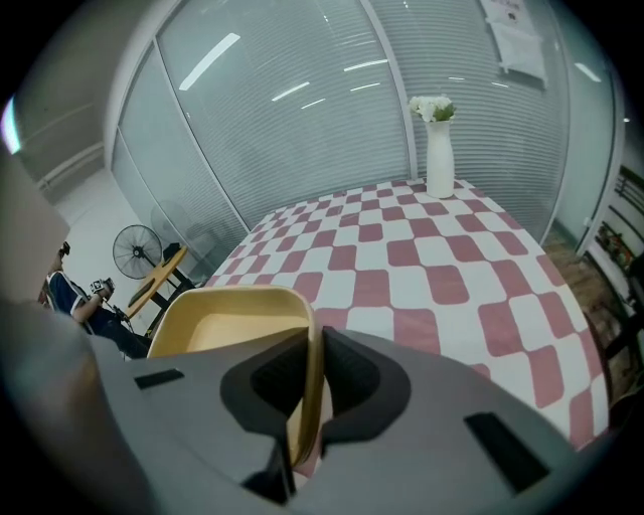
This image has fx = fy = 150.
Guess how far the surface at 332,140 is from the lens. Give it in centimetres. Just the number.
57.2
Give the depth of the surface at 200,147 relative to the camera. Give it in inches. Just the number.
26.1
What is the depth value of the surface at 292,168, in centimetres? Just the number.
69.6
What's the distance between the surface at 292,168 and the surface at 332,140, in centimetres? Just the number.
24.2
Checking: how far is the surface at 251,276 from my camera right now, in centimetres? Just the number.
42.5
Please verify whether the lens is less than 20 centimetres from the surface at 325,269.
No
